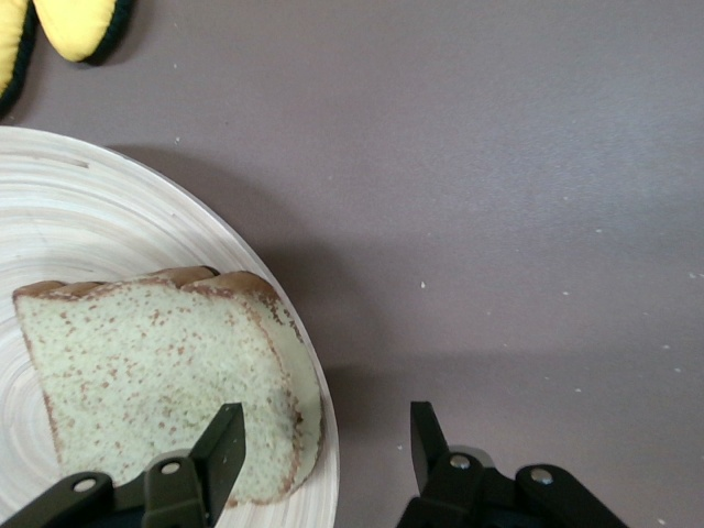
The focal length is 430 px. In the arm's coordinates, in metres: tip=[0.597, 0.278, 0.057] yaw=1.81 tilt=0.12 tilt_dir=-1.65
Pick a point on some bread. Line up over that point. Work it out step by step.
Bread: at (144, 375)
Spot straight below the gripper: (335, 397)
Gap right in the picture ≈ -0.086 m
Gap up in the picture ≈ 0.009 m
Picture right, in the arm's axes = (cos(yaw), sin(yaw)) = (cos(1.81), sin(1.81)) = (-0.237, 0.972)
Picture up, in the arm's axes = (-sin(yaw), cos(yaw)) = (-0.972, -0.237)
Move = gap right × picture right + gap up × picture up = -0.086 × (-0.237, 0.972) + 0.009 × (-0.972, -0.237) = (0.012, -0.086) m
New position = tip + move = (0.597, 0.278) + (0.012, -0.086) = (0.609, 0.192) m
Distance to move = √(0.012² + (-0.086)²) = 0.087 m
Lined up before moving (within 0.02 m)? 0.087 ≥ 0.02, so no
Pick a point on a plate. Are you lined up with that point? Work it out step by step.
Plate: at (66, 210)
Spot straight below the gripper: (335, 397)
Gap right in the picture ≈ -0.135 m
Gap up in the picture ≈ 0.084 m
Picture right, in the arm's axes = (cos(yaw), sin(yaw)) = (cos(1.81), sin(1.81)) = (-0.237, 0.972)
Picture up, in the arm's axes = (-sin(yaw), cos(yaw)) = (-0.972, -0.237)
Move = gap right × picture right + gap up × picture up = -0.135 × (-0.237, 0.972) + 0.084 × (-0.972, -0.237) = (-0.050, -0.151) m
New position = tip + move = (0.597, 0.278) + (-0.050, -0.151) = (0.547, 0.127) m
Distance to move = √((-0.050)² + (-0.151)²) = 0.159 m
Lined up (within 0.02 m)? 0.159 ≥ 0.02, so no
